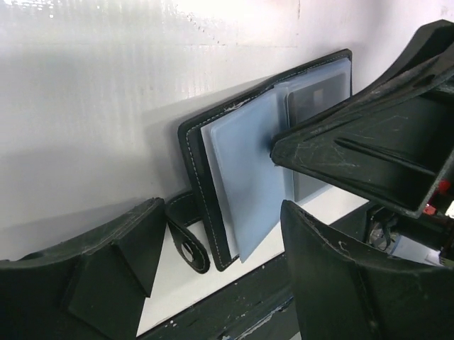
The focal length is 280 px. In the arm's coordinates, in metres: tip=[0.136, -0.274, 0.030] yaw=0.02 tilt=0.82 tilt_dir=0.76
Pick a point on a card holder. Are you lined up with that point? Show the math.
Card holder: pixel (203, 203)
Spot straight below the gripper: (210, 195)
Error right in the image ≈ -0.003 m
Error up in the image ≈ -0.004 m
Image right, in the arm's axes = (cos(yaw), sin(yaw)) = (cos(0.02), sin(0.02)) = (1.000, 0.020)
Image up, in the arm's axes = (-sin(yaw), cos(yaw)) = (-0.020, 1.000)
Move = error right × image right + error up × image up = -0.003 × (1.000, 0.020) + (-0.004) × (-0.020, 1.000) = (-0.003, -0.004) m
Target = tip + move = (0.136, -0.274) + (-0.003, -0.004) = (0.133, -0.278) m
Distance to move = √((-0.003)² + (-0.004)²) = 0.005 m
Lined up (within 0.02 m)? 0.005 < 0.02, so yes
